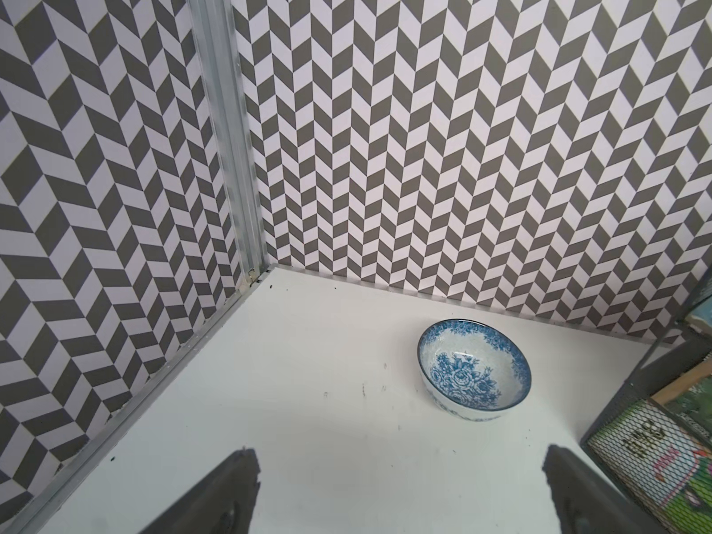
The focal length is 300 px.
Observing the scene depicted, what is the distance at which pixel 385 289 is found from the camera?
20.87 inches

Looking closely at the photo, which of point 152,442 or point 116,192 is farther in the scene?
point 116,192

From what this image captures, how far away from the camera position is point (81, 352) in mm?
315

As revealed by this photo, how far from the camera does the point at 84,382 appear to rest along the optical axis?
1.059 feet

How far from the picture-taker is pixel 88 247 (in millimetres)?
310

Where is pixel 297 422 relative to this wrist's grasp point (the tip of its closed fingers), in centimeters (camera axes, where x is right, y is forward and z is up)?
(-6.7, 21.6, -9.7)

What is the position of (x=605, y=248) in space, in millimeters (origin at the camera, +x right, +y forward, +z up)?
(374, 419, 27)

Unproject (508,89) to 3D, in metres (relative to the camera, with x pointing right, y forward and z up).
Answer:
(0.189, 0.362, 0.204)

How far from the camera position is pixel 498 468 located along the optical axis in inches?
10.86

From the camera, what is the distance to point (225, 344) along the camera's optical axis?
39.5 centimetres

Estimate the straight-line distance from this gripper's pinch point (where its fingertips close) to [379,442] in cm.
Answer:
23.0

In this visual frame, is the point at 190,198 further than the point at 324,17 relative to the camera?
Yes

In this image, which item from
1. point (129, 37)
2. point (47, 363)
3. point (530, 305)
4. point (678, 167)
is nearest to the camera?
point (47, 363)

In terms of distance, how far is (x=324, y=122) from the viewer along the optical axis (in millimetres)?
435

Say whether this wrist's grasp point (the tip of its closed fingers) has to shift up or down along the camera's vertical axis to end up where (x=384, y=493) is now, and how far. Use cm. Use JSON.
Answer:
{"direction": "down", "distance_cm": 13.4}

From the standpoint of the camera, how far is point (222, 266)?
50.9 cm

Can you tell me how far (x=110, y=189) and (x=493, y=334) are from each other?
441 mm

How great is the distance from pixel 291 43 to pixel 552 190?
39.4cm

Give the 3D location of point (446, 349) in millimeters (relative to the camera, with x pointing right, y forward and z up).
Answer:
(115, 363, -97)

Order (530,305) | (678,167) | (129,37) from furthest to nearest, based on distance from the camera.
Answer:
(530,305) > (678,167) > (129,37)

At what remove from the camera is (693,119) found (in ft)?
1.068

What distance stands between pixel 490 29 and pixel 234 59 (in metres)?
0.321

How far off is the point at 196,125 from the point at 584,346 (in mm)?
625

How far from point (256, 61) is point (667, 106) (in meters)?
0.510

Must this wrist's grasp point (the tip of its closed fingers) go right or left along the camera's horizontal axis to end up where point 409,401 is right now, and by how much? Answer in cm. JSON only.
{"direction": "right", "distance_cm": 5.4}

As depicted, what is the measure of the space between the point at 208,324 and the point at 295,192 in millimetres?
232

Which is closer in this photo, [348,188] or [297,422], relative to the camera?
[297,422]
